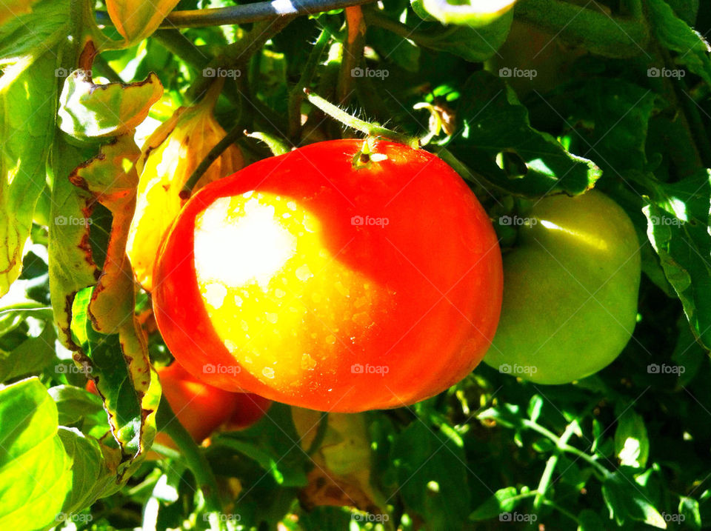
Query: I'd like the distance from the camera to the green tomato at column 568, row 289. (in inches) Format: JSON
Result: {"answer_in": 12.0}
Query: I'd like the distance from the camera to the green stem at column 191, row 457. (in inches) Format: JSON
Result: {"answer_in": 13.3}
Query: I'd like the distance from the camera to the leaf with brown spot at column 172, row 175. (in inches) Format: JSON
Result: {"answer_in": 11.1}
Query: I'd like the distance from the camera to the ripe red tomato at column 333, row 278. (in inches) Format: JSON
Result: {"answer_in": 9.7}
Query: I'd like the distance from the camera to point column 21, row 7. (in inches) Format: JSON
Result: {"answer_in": 10.5}
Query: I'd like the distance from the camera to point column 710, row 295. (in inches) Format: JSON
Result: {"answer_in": 11.1}
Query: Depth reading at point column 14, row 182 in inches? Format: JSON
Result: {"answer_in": 10.4}
